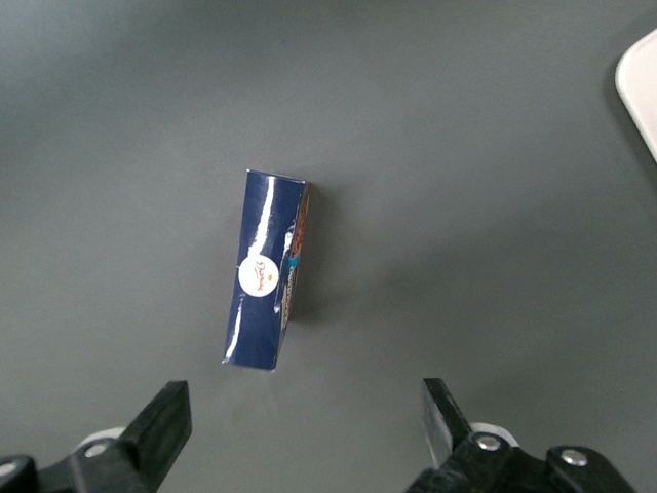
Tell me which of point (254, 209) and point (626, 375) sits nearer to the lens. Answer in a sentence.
Point (254, 209) and point (626, 375) differ in depth, and the closer of them is point (254, 209).
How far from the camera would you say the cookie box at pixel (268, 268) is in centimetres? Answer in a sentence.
Judging by eye, the cookie box at pixel (268, 268) is 28.6 cm from the camera.
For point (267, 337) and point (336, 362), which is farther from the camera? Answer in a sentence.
Of the two, point (267, 337) and point (336, 362), the farther is point (336, 362).
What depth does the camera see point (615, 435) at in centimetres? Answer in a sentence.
The picture puts point (615, 435) at a depth of 43.2 cm.
